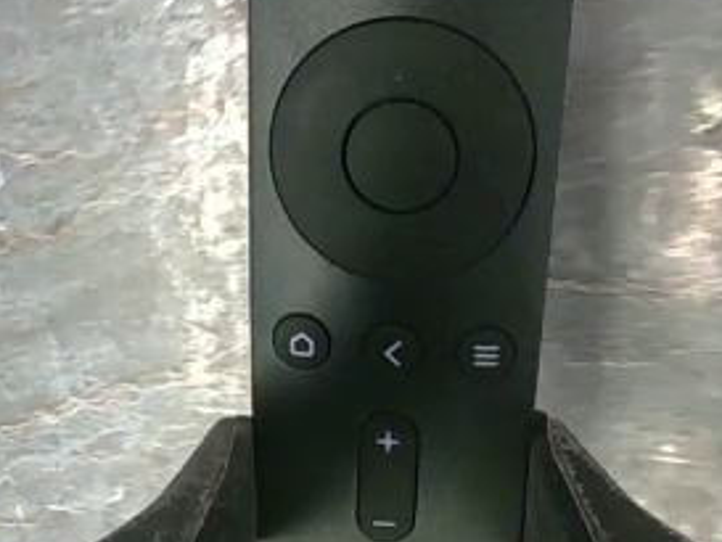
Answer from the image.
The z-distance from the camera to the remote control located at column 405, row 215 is 0.13 m.
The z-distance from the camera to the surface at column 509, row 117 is 0.12 m.
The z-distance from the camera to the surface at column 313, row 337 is 0.13 m.
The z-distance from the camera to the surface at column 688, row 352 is 0.17 m.
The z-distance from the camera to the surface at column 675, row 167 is 0.16 m.
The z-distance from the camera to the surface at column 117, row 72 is 0.17 m.
